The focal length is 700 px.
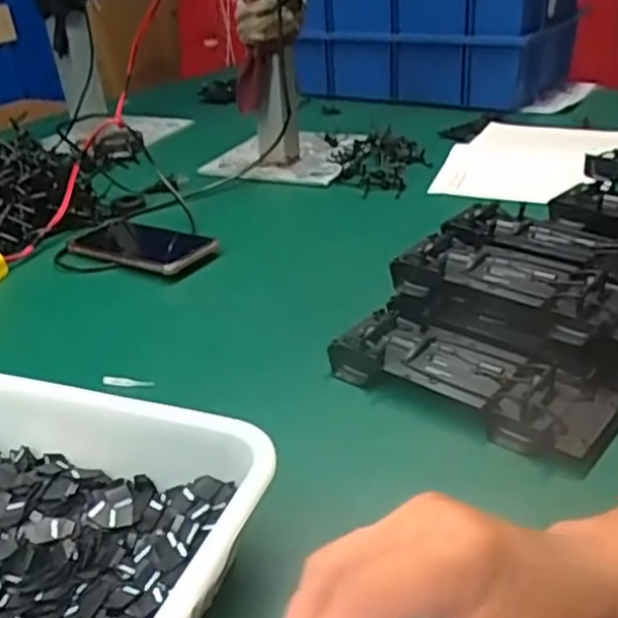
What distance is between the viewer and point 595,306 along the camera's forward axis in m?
0.492

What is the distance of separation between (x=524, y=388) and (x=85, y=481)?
281 mm

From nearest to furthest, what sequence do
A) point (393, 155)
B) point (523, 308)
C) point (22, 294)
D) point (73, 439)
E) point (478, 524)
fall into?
point (478, 524), point (73, 439), point (523, 308), point (22, 294), point (393, 155)

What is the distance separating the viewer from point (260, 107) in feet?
3.029

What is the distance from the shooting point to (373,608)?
219mm

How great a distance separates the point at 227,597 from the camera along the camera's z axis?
0.361 m

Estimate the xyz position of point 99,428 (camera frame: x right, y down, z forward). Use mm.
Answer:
(-126, 72, 421)

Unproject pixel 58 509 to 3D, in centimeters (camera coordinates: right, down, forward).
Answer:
(-14.5, 11.6, 40.3)

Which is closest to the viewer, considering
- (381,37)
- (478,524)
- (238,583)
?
(478,524)

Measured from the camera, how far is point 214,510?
37.9 cm

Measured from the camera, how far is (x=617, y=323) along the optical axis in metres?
0.476

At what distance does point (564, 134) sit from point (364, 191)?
33.3cm

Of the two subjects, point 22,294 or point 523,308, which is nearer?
point 523,308

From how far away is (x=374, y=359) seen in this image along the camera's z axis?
51.1 centimetres

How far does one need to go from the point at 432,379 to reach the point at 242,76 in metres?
0.570

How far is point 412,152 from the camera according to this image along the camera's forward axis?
95.1 cm

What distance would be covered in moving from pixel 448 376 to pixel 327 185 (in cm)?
47.3

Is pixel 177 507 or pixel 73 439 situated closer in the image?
pixel 177 507

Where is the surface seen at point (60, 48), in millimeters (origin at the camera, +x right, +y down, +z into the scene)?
(-369, -386, 1051)

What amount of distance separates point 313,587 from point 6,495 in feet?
0.817

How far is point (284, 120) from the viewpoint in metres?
0.920

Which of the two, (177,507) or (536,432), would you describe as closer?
(177,507)

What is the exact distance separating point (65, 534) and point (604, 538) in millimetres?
280
